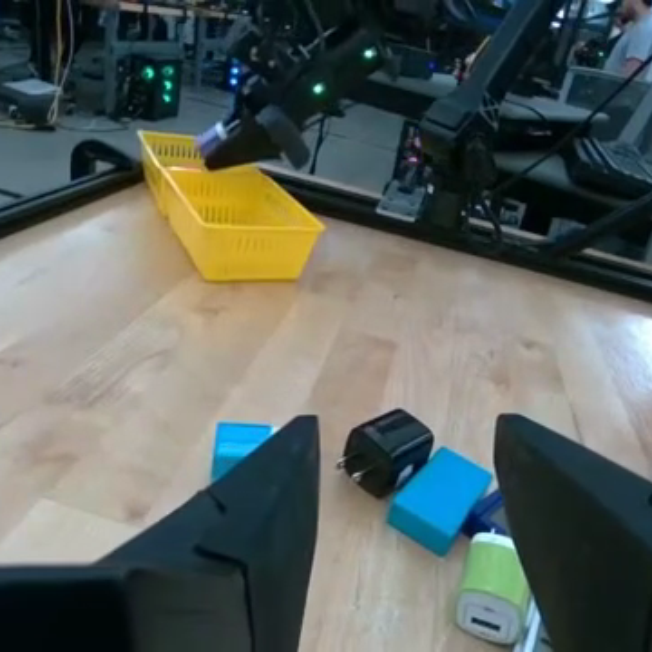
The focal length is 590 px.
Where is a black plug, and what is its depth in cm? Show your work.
Pixel: (392, 441)
Edge pixels: (354, 480), (416, 419)
Size in pixels = √((416 − 354)² + (480 − 419)²) = 87 px
Real size ≈ 4.9 cm
Distance from the camera = focal length × real size / size in pixels = 590 × 4.9 / 87 = 33.2 cm
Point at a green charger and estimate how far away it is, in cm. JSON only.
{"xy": [493, 600], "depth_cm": 24.4}
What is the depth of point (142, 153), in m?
0.66
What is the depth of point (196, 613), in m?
0.05
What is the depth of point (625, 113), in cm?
172.0
